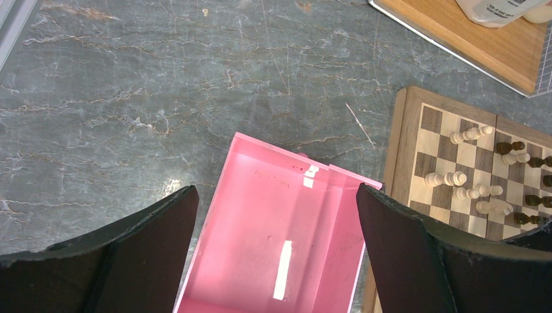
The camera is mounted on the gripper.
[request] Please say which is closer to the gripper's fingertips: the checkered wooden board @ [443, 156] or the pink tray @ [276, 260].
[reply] The pink tray
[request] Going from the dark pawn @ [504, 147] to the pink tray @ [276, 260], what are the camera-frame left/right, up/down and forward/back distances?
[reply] 30.9 centimetres left / 12.7 centimetres down / 7.0 centimetres back
